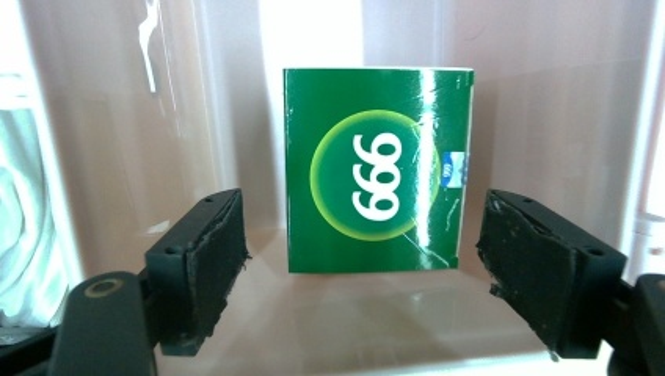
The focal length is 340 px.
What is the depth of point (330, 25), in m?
0.19
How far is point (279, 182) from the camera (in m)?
0.21
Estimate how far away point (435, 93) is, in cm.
13.4
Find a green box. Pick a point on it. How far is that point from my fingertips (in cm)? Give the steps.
Where the fingertips would meet: pixel (358, 207), depth ≈ 11.2 cm
Green box: pixel (377, 121), depth ≈ 13.4 cm
Forward = object depth - fingertip depth = 13.4 - 11.2 = 2.2 cm
Right of the fingertips ≈ 0.9 cm
Down from the fingertips ≈ -3.3 cm
Distance = √(forward² + right² + down²) = √(2.2² + 0.9² + (-3.3)²) = 4.1 cm
